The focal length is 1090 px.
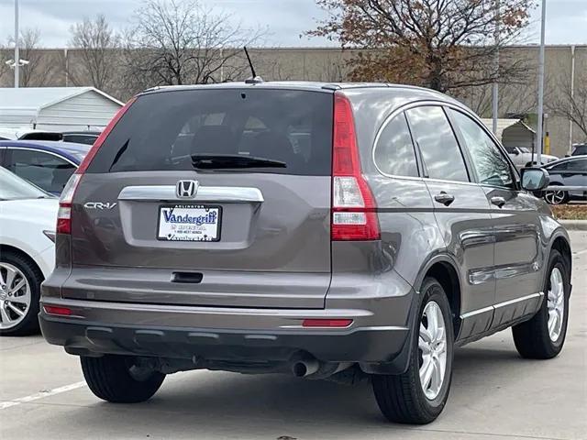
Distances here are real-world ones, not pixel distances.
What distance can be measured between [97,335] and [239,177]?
1.07 metres

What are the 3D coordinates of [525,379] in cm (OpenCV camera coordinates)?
(153, 106, 717)

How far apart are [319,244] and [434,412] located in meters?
1.27

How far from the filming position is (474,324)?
638 cm

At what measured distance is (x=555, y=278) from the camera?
26.2ft

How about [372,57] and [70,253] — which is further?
[372,57]

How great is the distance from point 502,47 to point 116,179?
27064mm

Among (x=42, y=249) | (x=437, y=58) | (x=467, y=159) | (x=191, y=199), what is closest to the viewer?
(x=191, y=199)

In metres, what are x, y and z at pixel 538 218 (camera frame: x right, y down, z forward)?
(1.72, -0.01, 7.62)

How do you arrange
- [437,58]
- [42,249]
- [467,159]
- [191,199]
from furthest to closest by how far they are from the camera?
1. [437,58]
2. [42,249]
3. [467,159]
4. [191,199]

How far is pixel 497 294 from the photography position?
6.72m

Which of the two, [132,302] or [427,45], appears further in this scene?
[427,45]

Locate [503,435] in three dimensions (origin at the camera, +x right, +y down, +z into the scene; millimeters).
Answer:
(1087, 1121, 5641)

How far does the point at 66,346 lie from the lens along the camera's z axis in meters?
5.63

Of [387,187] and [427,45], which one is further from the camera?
[427,45]

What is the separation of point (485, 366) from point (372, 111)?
2.70 m

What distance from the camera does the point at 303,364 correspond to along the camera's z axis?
5.24 m

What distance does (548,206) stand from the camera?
8.02 m

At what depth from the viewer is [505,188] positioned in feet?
23.7

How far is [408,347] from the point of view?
536 centimetres

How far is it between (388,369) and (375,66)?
971 inches

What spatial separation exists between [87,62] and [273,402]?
61707mm

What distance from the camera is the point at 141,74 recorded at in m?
37.1
